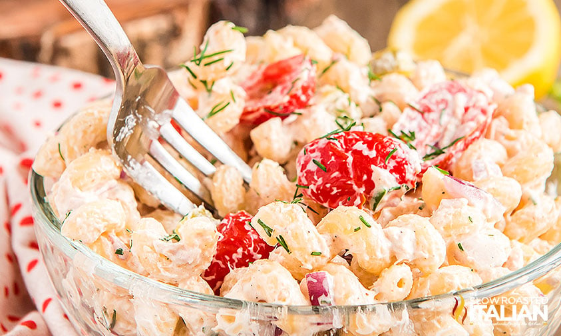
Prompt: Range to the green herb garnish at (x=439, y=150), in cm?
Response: 24 cm

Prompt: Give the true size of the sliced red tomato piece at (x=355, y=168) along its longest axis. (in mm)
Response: 27 mm

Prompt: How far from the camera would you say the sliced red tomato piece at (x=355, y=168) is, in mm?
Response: 221 mm

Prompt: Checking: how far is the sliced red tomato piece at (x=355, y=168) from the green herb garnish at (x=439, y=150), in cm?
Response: 3 cm

